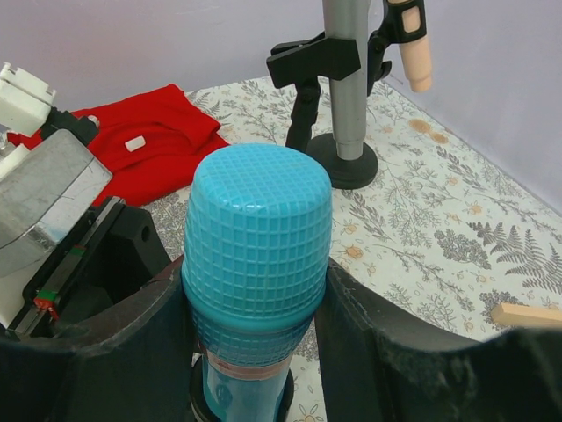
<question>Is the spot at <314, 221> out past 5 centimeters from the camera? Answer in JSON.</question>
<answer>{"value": true}</answer>
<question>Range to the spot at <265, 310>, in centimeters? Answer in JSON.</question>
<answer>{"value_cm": 9.8}</answer>
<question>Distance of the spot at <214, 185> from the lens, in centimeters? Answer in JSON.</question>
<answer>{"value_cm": 9.1}</answer>
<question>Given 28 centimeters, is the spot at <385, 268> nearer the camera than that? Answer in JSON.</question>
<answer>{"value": false}</answer>
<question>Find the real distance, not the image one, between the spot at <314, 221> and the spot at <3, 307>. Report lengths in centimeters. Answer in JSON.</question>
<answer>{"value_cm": 12.2}</answer>
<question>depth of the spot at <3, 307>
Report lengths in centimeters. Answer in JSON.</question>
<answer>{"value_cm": 13.3}</answer>
